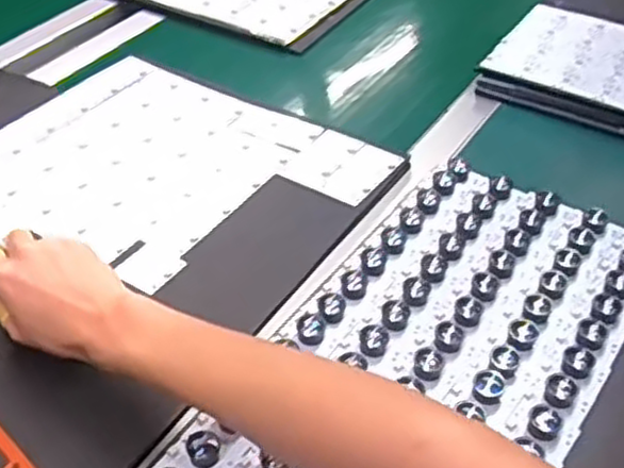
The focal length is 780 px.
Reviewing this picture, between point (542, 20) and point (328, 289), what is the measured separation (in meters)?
0.506

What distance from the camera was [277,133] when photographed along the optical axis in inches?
31.62

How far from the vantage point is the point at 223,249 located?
0.662 metres

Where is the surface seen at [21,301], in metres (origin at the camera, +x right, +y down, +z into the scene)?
(-0.199, 0.046, 0.519)

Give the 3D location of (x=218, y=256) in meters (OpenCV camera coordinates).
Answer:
(-0.079, 0.020, 0.656)

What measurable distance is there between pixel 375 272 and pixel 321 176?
0.140m

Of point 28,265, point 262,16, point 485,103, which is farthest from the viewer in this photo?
point 262,16

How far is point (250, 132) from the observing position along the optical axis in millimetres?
795

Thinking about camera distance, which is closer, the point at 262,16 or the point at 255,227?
the point at 255,227

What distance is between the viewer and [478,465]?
36.5 cm

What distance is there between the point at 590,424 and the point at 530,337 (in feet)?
0.248

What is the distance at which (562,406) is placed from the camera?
0.560 metres

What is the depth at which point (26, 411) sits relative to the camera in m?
0.560

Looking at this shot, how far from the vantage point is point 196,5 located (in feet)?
3.402

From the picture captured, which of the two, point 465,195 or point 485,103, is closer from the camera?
point 465,195

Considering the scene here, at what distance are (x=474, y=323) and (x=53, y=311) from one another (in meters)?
0.317

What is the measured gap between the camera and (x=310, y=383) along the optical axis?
1.361 feet

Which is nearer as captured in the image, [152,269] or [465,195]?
[152,269]

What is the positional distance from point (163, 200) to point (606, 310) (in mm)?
384

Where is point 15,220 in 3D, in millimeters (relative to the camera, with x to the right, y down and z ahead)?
(-262, -12, 672)

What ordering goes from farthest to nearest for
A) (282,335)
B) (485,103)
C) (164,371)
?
(485,103)
(282,335)
(164,371)

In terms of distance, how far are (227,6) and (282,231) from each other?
0.456m

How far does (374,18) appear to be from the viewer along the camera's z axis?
102.8cm
